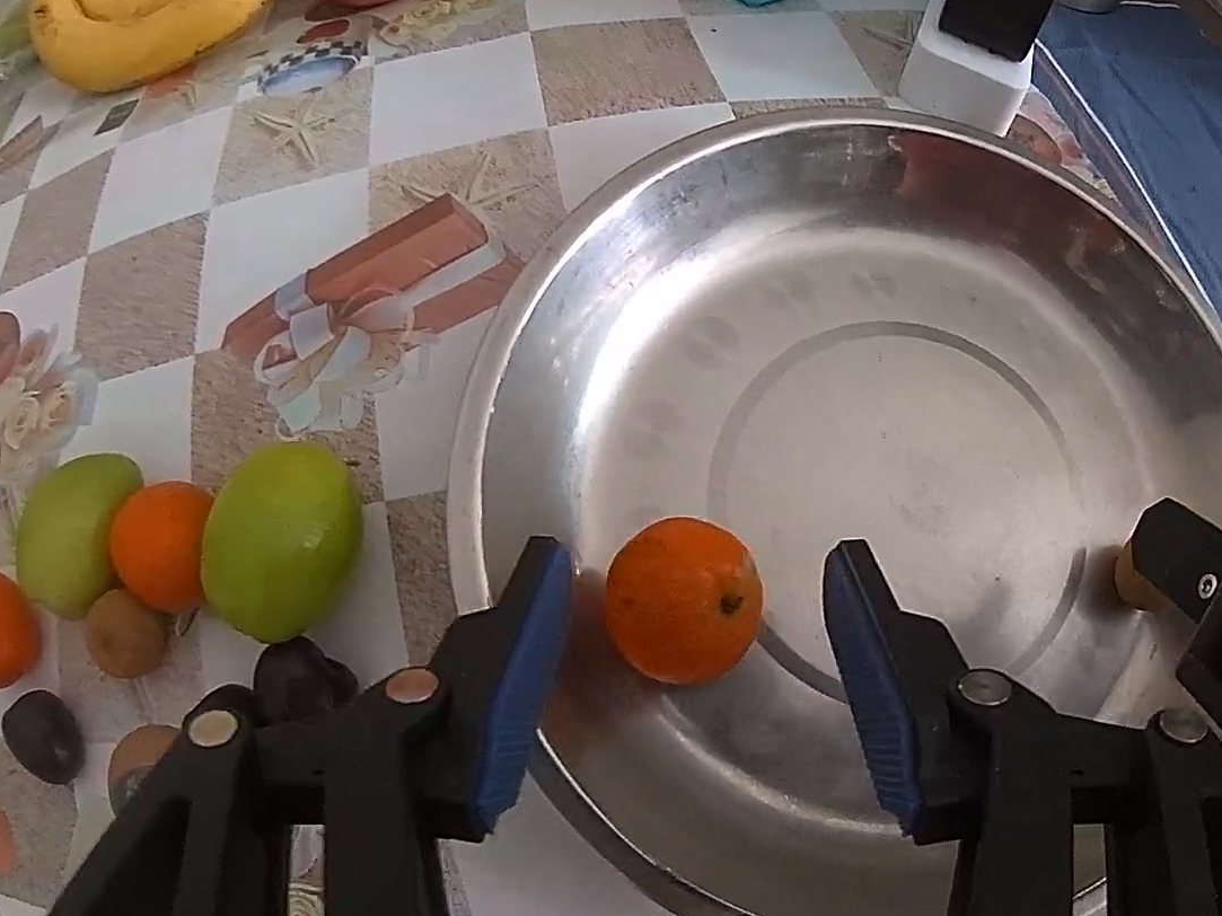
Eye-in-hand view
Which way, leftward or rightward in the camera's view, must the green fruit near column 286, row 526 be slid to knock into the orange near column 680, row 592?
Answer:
rightward
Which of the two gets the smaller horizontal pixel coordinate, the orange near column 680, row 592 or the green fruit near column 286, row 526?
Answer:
the green fruit
